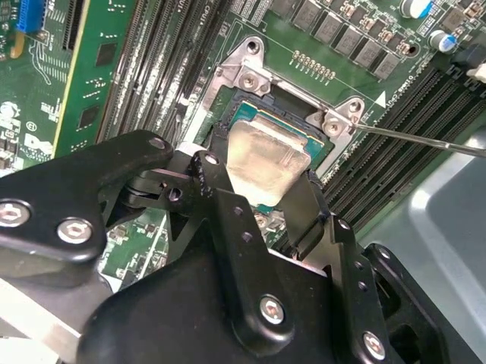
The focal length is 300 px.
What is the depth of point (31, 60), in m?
0.135
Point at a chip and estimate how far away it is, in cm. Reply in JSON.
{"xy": [88, 117], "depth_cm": 13.2}
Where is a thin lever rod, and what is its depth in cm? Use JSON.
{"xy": [441, 144], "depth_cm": 10.3}
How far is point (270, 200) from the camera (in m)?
0.161
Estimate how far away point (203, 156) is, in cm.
11.3
